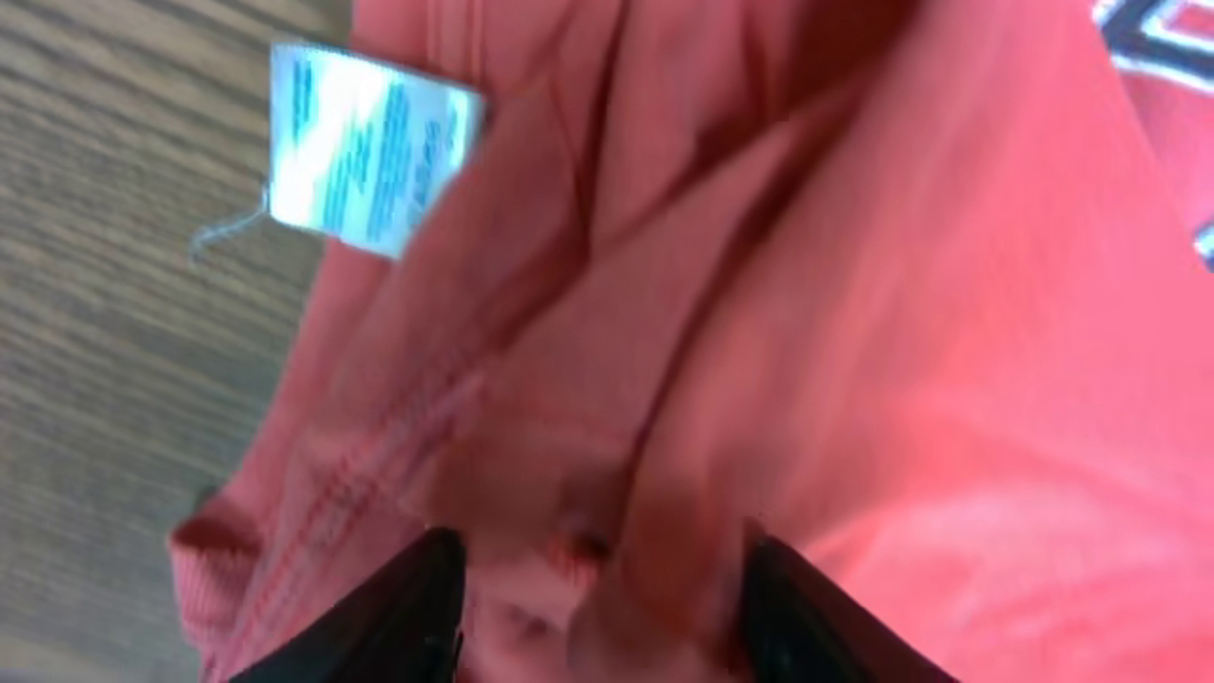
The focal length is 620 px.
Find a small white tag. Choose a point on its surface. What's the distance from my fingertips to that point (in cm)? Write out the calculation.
Where the fingertips would meet: at (602, 561), depth ~ 9.5 cm
Small white tag: at (370, 148), depth ~ 11.1 cm
Forward = object depth - fingertip depth = 11.1 - 9.5 = 1.6 cm
Right of the fingertips ~ -4.2 cm
Down from the fingertips ~ -6.9 cm
Straight-line distance = sqrt(forward**2 + right**2 + down**2) = sqrt(1.6**2 + (-4.2)**2 + (-6.9)**2) = 8.2 cm
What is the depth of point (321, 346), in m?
0.12
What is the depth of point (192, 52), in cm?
11.1
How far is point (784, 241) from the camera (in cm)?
10.4
